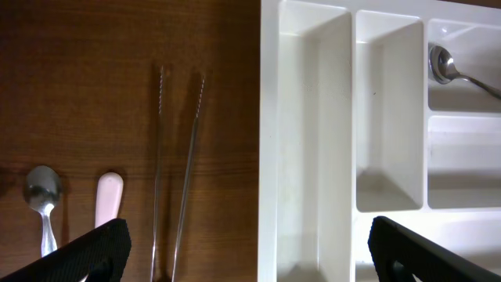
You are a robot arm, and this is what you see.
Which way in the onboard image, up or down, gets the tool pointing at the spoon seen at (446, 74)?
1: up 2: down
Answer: 1
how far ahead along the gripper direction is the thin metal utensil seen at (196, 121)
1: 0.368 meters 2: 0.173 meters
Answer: 2
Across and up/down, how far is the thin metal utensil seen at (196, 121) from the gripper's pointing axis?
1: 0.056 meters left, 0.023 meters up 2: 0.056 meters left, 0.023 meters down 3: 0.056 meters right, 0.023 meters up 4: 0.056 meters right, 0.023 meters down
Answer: 2
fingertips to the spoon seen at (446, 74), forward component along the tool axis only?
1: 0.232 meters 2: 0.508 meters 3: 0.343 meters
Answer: 1
